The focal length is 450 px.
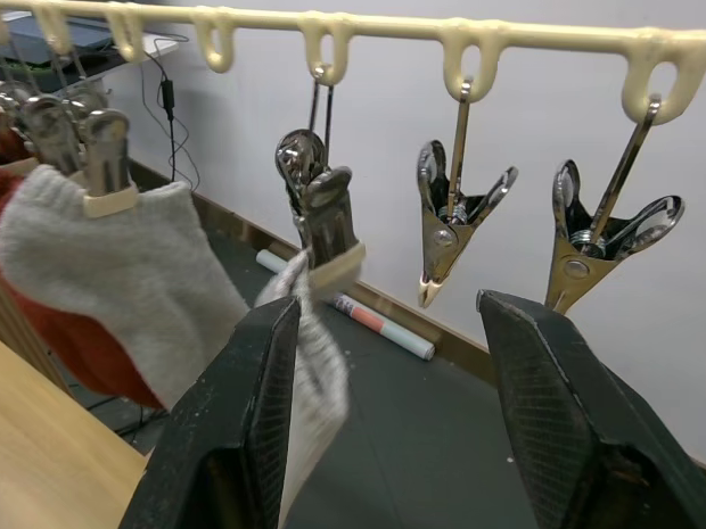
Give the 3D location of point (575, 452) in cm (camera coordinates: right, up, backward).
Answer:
(3.2, -2.7, -6.3)

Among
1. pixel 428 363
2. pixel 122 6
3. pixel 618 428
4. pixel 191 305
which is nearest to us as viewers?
pixel 618 428

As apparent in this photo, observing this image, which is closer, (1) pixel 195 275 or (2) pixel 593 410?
(2) pixel 593 410

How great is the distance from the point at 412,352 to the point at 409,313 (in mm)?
110

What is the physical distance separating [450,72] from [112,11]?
142 millimetres

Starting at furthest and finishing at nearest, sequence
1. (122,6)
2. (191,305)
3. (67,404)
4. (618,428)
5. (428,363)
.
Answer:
(428,363) > (67,404) > (191,305) > (122,6) > (618,428)

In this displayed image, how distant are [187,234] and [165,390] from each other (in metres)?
0.082

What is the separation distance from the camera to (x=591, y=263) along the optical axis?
17.1 centimetres

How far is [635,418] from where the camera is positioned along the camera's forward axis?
0.061 metres

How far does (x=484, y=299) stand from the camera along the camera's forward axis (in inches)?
4.00

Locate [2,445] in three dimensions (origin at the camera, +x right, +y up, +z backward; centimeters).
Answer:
(-23.2, -12.0, -29.2)

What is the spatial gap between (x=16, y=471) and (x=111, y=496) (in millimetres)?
66

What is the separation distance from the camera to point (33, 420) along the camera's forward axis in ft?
1.005

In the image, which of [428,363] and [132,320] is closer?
[132,320]

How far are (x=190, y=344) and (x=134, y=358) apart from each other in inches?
1.10

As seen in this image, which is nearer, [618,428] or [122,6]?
[618,428]

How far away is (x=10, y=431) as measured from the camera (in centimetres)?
29.9

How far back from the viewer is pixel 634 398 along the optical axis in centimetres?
6.3

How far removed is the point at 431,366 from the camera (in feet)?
3.935

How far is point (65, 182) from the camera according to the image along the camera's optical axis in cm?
18.0

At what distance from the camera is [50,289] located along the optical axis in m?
0.190

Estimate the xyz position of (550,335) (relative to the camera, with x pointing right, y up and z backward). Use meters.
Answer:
(0.033, -0.012, -0.075)
